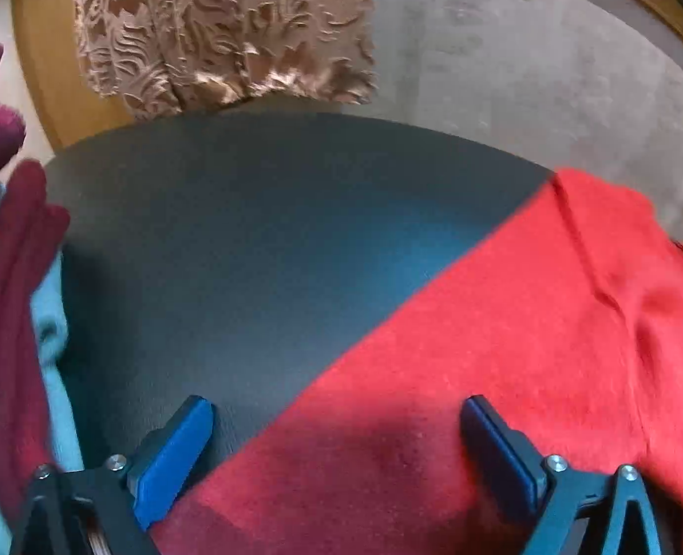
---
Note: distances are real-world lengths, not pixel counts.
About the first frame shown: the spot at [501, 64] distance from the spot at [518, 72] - 25 mm
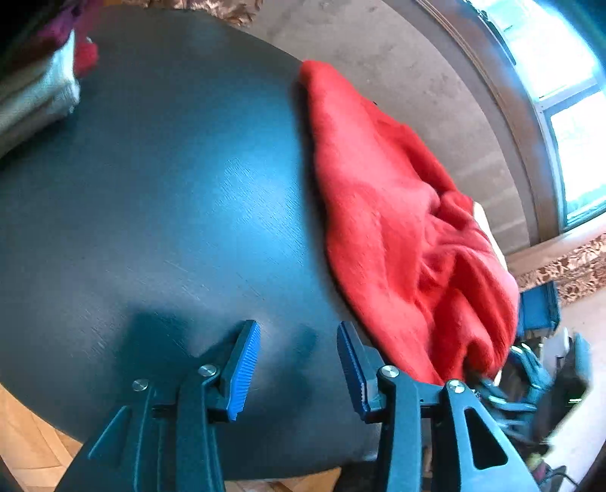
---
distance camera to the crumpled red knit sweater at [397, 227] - 164 mm
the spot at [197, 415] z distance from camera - 73 mm
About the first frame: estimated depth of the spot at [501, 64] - 293 mm
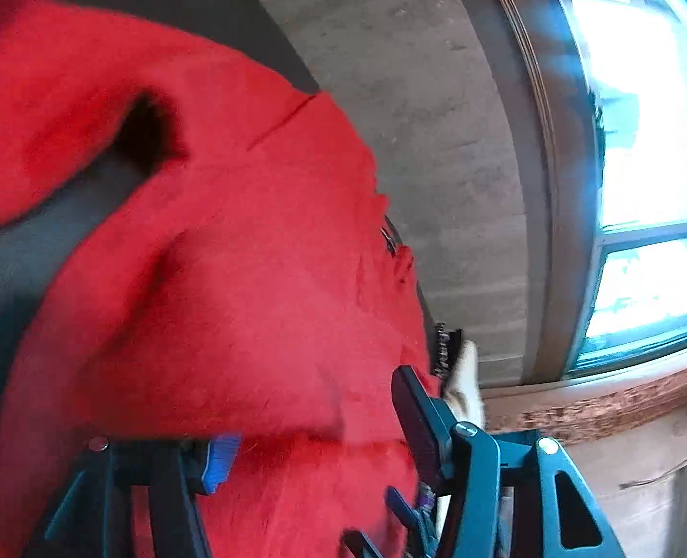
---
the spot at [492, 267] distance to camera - 604 mm
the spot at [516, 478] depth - 63 mm
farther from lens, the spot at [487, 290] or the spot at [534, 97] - the spot at [487, 290]
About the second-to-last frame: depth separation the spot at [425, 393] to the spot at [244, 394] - 44 mm
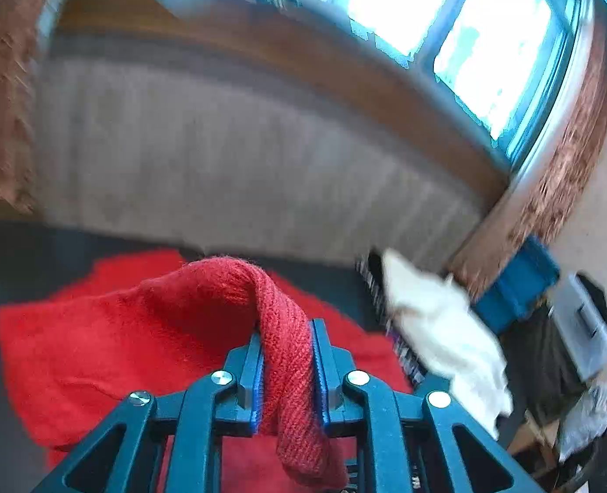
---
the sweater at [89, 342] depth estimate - 167 mm
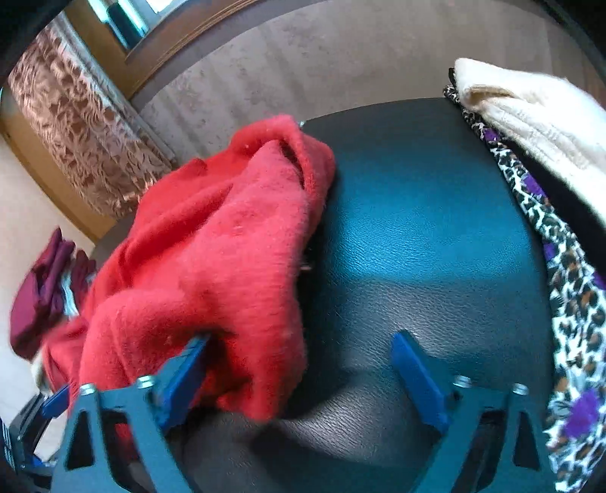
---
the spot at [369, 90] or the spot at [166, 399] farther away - the spot at [369, 90]
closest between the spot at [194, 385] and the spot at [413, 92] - the spot at [194, 385]
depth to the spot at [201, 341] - 105 mm
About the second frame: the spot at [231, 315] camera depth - 119 mm
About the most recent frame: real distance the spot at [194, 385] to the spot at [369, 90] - 621 mm
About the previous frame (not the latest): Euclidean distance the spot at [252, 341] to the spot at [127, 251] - 312 mm
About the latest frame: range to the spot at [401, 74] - 374 mm
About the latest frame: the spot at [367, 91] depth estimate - 435 mm
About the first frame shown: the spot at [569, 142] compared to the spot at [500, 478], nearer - the spot at [500, 478]
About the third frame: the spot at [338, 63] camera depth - 364 mm
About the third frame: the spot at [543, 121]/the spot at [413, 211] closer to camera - the spot at [543, 121]
